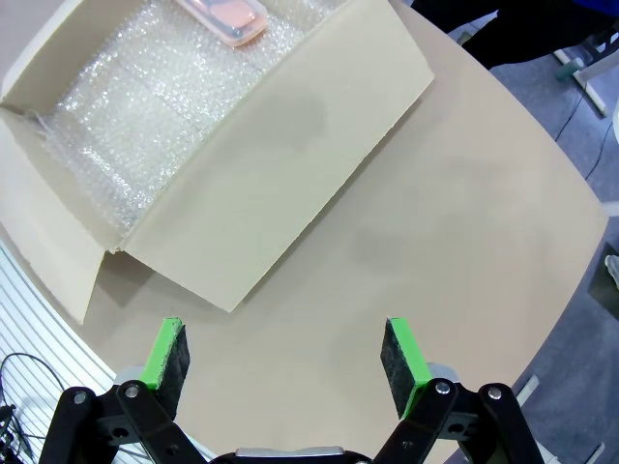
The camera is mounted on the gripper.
pixel x=530, y=99 to pixel x=343, y=386 depth separation - 930 millimeters
estimated depth of pixel x=524, y=132 - 383 millimeters
spatial distance pixel x=163, y=134 to pixel x=530, y=99 - 1606 millimeters
pixel x=365, y=89 z-depth - 311 millimeters
closest to lens, pixel x=586, y=355 or pixel x=566, y=211 - pixel x=566, y=211
range to pixel x=163, y=134 - 353 millimeters
pixel x=586, y=355 / pixel x=343, y=386 distance - 1704 millimeters
